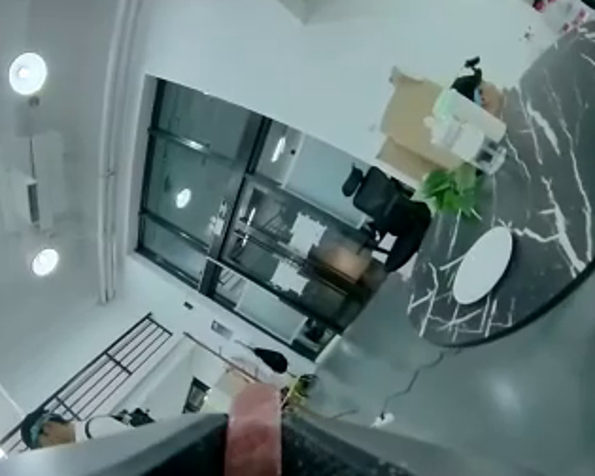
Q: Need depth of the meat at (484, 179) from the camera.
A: Meat not found
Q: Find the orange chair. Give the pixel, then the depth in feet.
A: Not in this picture
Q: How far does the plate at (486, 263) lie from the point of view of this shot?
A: About 1.6 feet
